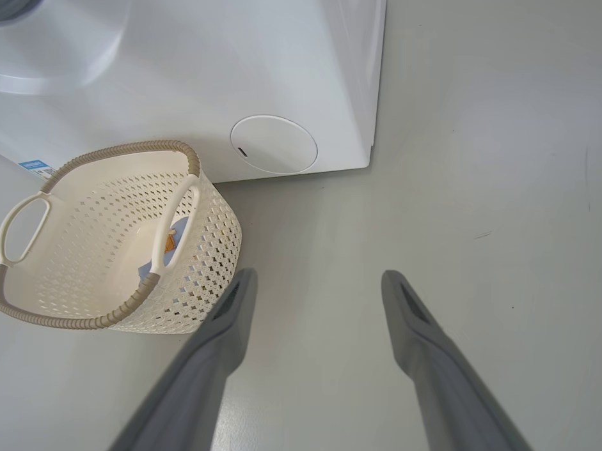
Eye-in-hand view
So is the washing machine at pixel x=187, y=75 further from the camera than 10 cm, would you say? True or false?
True.

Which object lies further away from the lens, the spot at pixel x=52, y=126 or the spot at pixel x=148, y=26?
The spot at pixel x=52, y=126.

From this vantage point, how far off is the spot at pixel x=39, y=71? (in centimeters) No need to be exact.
36 cm.

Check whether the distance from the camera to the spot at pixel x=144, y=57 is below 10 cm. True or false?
False.

